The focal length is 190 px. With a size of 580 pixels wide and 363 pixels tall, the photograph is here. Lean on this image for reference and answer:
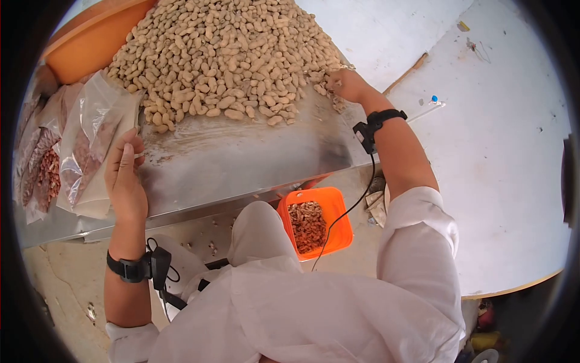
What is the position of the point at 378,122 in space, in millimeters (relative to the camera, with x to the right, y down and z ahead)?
(155, -106, 300)

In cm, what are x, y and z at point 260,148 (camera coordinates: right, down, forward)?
(-5.8, -5.8, 32.0)

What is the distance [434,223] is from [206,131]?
1.236 feet

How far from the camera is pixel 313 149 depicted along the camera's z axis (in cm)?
37.3

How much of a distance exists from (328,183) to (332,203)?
2.051ft

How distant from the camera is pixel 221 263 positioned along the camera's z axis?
0.51 m

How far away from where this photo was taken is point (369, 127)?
32.3 cm

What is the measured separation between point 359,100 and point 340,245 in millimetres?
747

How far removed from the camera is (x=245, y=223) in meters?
0.54

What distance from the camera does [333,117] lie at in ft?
1.36

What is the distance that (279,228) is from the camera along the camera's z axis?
0.56m

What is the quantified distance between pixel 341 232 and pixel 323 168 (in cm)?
62.9

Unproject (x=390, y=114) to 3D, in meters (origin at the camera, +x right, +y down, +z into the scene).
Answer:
(0.177, -0.122, 0.290)

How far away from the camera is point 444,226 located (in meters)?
0.17

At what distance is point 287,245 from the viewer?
0.54 meters

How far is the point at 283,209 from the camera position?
78.9 cm

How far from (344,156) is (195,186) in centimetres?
32.2
